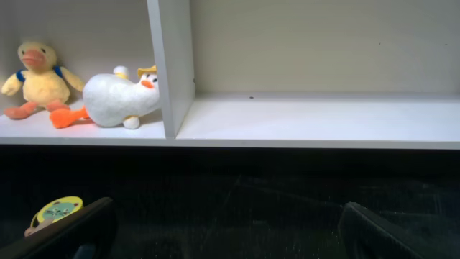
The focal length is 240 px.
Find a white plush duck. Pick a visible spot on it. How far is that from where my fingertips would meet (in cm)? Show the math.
Where the fingertips would meet: at (229, 204), depth ~ 9.9 cm
White plush duck: at (118, 100), depth ~ 32.8 cm
Forward = object depth - fingertip depth = 32.8 - 9.9 = 22.9 cm
Right of the fingertips ~ -15.4 cm
Down from the fingertips ~ -7.4 cm
Total distance = sqrt(forward**2 + right**2 + down**2) = sqrt(22.9**2 + (-15.4)**2 + (-7.4)**2) = 28.6 cm
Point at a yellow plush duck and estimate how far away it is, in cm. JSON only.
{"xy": [47, 92], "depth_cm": 39.3}
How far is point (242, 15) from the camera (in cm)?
41.1
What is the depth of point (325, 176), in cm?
36.6
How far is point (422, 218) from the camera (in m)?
0.292
